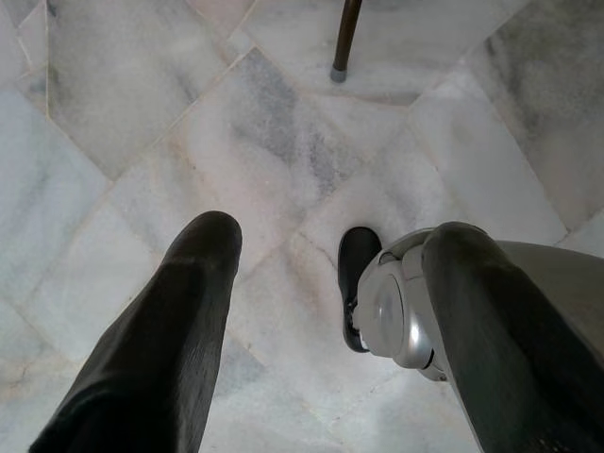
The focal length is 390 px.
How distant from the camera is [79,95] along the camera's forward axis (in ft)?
2.164

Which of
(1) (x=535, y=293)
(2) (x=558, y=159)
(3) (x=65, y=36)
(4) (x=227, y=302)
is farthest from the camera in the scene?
(3) (x=65, y=36)

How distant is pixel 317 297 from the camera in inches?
24.64

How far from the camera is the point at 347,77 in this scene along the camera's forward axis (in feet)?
2.014

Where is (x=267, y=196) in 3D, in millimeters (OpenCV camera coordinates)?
(-50, -43, 631)

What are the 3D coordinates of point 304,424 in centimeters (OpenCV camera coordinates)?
(1.1, 33.6, 63.4)

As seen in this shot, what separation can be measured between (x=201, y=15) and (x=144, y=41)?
10.5 cm

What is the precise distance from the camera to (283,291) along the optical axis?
63.2 cm

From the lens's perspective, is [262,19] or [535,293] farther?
[262,19]

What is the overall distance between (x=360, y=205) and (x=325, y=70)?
0.225m

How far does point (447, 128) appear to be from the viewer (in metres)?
0.605

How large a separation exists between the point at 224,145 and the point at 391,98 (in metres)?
0.282

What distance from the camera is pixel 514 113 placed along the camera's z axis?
1.959 ft

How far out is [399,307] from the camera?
0.259 meters

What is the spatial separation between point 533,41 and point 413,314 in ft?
1.887

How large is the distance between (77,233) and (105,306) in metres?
0.135

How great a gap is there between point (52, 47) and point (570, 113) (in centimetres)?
86.3

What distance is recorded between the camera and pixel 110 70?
2.140 ft

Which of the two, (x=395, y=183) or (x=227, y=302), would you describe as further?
(x=395, y=183)

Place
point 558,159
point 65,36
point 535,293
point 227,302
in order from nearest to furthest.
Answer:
point 535,293 < point 227,302 < point 558,159 < point 65,36

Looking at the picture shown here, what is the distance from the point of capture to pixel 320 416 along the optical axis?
2.068 ft

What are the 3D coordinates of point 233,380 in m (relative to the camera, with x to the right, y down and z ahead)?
(-0.109, 0.267, 0.645)
